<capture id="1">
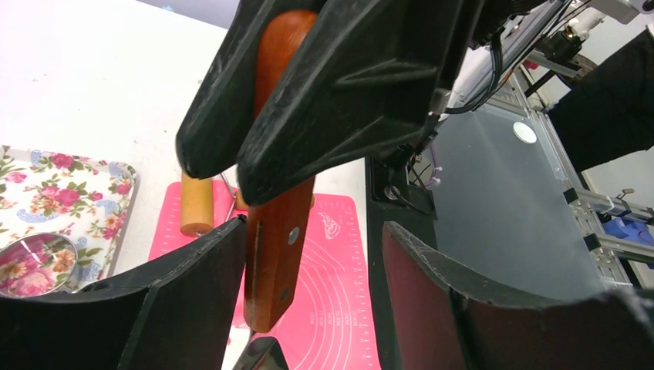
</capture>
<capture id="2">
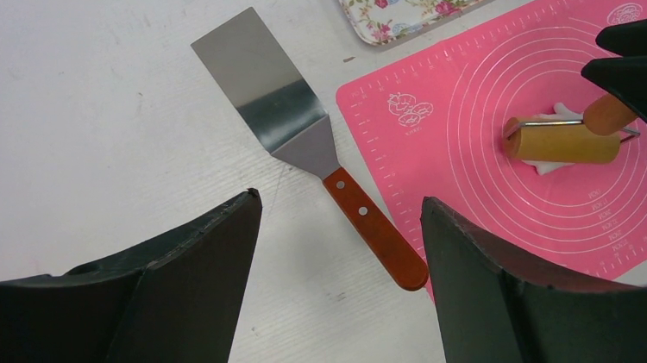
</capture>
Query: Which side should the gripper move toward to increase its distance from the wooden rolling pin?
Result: Left
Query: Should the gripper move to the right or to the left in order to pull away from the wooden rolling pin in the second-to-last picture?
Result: Right
